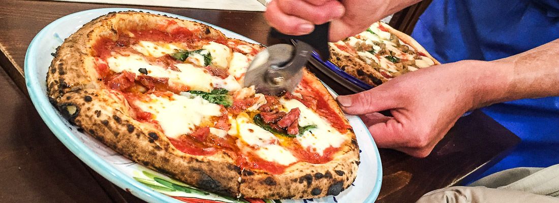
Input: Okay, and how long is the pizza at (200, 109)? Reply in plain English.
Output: The longest side of the pizza at (200, 109) is approximately 24.5 cm.
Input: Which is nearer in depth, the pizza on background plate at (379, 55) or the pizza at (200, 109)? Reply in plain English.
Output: Of the pizza on background plate at (379, 55) and the pizza at (200, 109), the camera is closer to the pizza.
